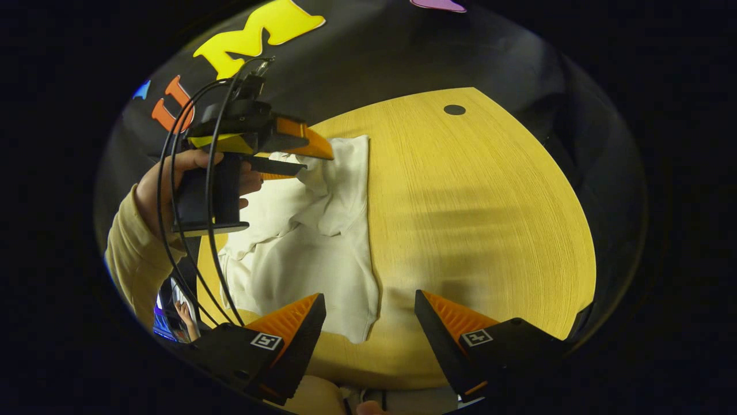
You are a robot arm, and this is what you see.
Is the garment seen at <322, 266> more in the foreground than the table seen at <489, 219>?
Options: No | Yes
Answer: No
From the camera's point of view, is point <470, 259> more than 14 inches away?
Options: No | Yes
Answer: No
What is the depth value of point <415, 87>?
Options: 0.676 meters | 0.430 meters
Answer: 0.430 meters
